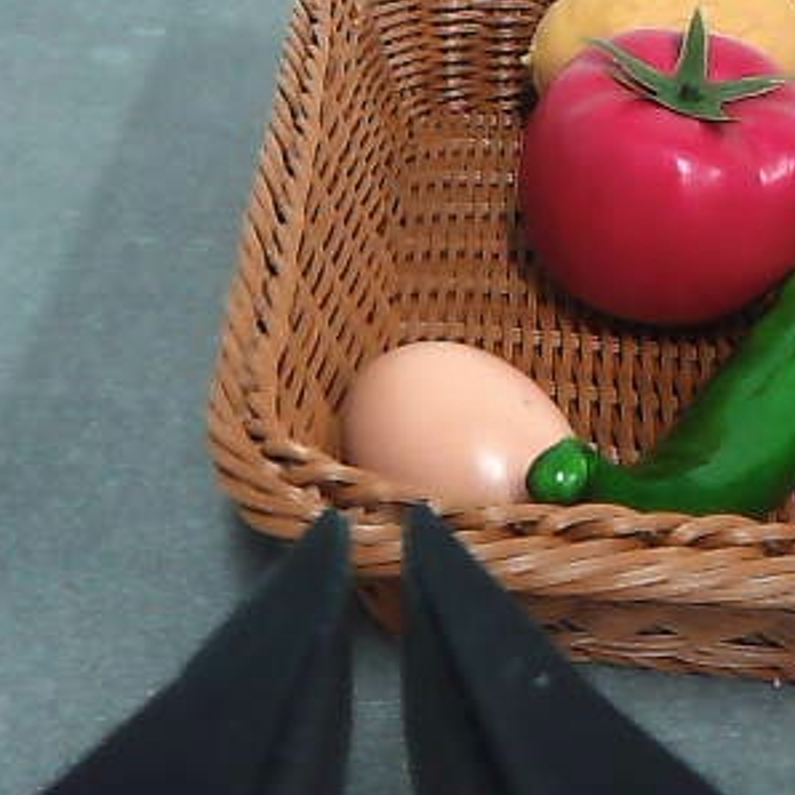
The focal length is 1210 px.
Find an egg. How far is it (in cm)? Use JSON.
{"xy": [444, 417], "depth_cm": 24.5}
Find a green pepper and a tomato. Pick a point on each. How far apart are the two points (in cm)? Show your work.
Green pepper: at (769, 412), depth ≈ 27.3 cm
Tomato: at (673, 158), depth ≈ 30.0 cm
Difference in the image plane ≈ 6.1 cm
Depth difference = 30.0 − 27.3 = 2.7 cm
Distance = √(difference in the image plane² + depth difference²) = √(6.1² + 2.7²) = 6.7 cm
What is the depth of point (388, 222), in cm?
36.4
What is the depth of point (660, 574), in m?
0.197
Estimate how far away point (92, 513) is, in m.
0.277
